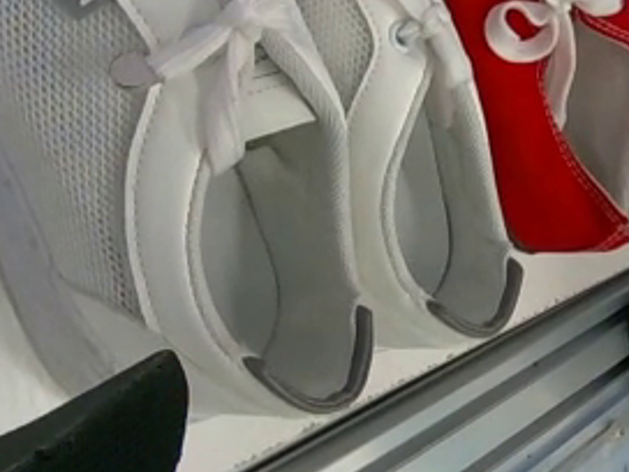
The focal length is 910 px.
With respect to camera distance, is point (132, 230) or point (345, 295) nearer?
point (132, 230)

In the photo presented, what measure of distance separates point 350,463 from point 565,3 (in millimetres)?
199

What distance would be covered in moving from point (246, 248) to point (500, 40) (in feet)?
0.430

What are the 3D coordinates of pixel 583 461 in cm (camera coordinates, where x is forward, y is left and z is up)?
(47.9, -14.7, -12.4)

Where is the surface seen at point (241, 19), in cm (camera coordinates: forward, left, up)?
(21.3, 1.6, 4.9)

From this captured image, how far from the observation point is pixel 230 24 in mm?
215

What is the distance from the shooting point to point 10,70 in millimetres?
224

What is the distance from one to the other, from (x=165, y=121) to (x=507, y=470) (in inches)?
11.15

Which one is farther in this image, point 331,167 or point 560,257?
point 560,257

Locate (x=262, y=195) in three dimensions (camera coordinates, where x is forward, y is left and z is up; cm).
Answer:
(28.2, 1.5, 1.2)

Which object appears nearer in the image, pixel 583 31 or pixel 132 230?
pixel 132 230

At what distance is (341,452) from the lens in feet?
1.181

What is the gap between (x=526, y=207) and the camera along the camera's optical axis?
1.205 ft

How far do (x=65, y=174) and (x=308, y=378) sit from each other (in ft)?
0.270

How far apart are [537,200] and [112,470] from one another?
272 millimetres

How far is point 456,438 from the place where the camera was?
406 mm

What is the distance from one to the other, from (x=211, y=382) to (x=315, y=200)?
0.060 m

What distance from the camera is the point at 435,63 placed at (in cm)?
27.0

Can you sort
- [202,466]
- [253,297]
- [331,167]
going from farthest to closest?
[202,466] → [253,297] → [331,167]

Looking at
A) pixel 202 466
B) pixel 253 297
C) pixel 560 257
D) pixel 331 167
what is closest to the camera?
pixel 331 167

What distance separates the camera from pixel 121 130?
225 mm

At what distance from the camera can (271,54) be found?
0.227 meters

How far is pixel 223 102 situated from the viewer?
0.219 meters
